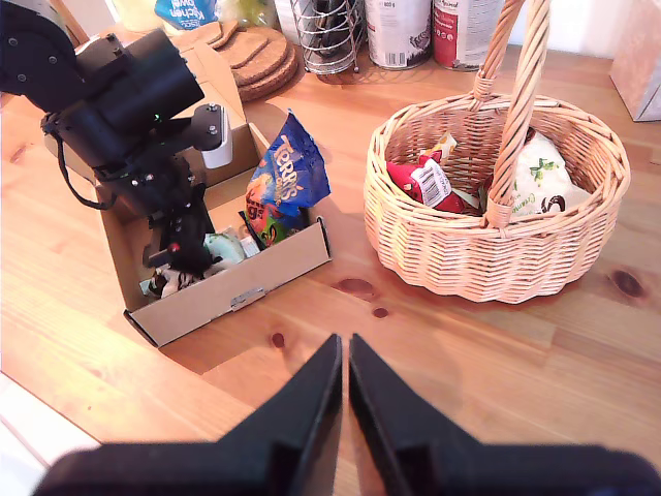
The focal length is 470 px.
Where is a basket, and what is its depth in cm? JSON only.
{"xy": [499, 257], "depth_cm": 37.0}
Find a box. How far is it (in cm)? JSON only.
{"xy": [636, 64], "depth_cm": 56.7}
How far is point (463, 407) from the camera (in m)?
0.390
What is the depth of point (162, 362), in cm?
45.3
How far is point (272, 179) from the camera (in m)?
0.492
